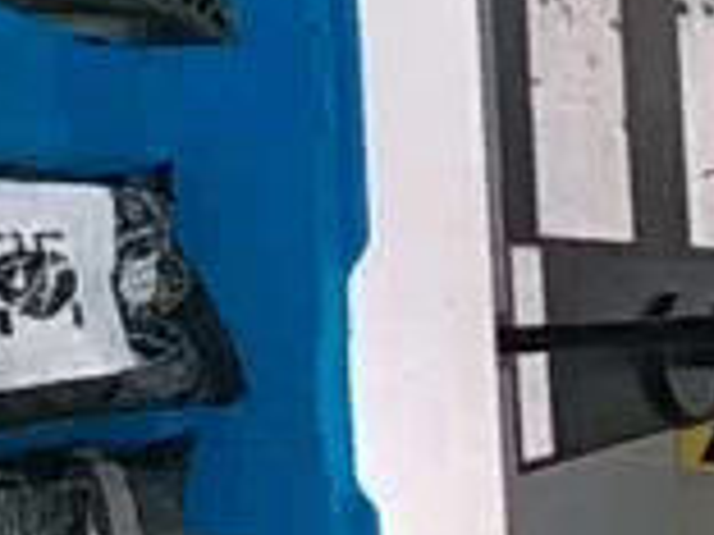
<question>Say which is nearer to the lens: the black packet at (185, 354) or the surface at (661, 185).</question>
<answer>The black packet at (185, 354).</answer>
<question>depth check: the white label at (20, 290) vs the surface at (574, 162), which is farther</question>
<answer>The surface at (574, 162).</answer>
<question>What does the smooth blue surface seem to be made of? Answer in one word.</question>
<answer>Plastic</answer>
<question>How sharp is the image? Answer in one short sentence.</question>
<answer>The image is blurry and low in detail.</answer>
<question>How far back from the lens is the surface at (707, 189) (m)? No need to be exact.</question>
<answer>~2.6 m.</answer>
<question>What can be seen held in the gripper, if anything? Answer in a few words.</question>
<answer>Nothing visible</answer>
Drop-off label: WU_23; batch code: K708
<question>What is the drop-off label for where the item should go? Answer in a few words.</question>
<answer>WU_23</answer>
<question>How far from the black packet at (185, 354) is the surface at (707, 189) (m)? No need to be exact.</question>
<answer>~2.5 m.</answer>
